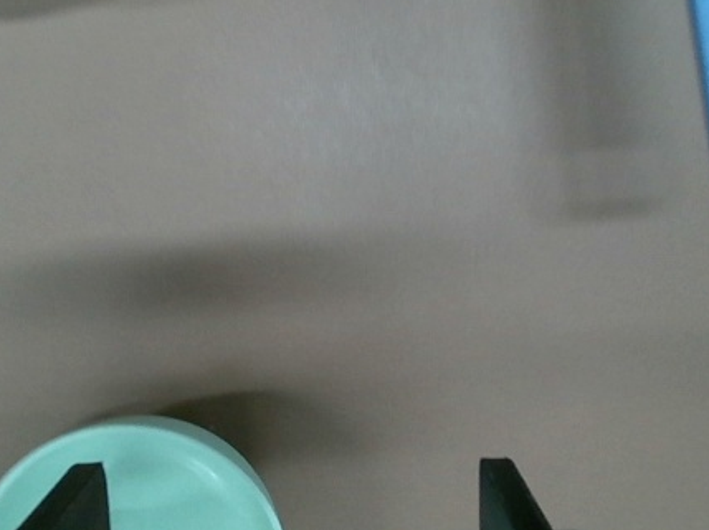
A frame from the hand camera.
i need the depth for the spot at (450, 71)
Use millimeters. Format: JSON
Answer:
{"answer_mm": 292}
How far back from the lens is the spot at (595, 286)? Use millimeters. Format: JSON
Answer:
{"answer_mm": 310}
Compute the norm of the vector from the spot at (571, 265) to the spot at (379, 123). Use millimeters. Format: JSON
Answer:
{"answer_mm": 114}
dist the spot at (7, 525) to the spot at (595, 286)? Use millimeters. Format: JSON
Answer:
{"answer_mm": 288}
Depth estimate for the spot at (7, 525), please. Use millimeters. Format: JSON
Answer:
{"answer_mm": 275}
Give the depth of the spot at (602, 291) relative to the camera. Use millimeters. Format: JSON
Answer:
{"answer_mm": 311}
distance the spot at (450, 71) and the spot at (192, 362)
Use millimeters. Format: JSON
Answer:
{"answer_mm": 182}
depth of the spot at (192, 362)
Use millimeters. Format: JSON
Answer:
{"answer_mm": 305}
